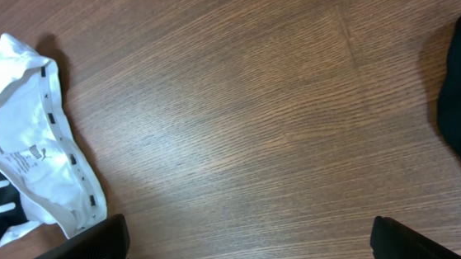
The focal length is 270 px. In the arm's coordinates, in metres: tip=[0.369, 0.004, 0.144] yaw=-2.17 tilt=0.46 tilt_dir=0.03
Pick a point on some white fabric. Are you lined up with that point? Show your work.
White fabric: pixel (40, 161)
Where the gripper would land: (304, 159)
Error right in the image ≈ -0.305 m
Error up in the image ≈ -0.017 m
Image right, in the arm's axes = (cos(yaw), sin(yaw)) = (cos(-2.17), sin(-2.17)) = (-0.564, -0.826)
Image up, in the arm's axes = (-sin(yaw), cos(yaw)) = (0.826, -0.564)
Move = error right × image right + error up × image up = -0.305 × (-0.564, -0.826) + (-0.017) × (0.826, -0.564) = (0.158, 0.262) m
New position = tip + move = (0.369, 0.004) + (0.158, 0.262) = (0.527, 0.266) m
Distance to move = √(0.158² + 0.262²) = 0.306 m
Lined up (within 0.02 m)? 0.306 ≥ 0.02, so no
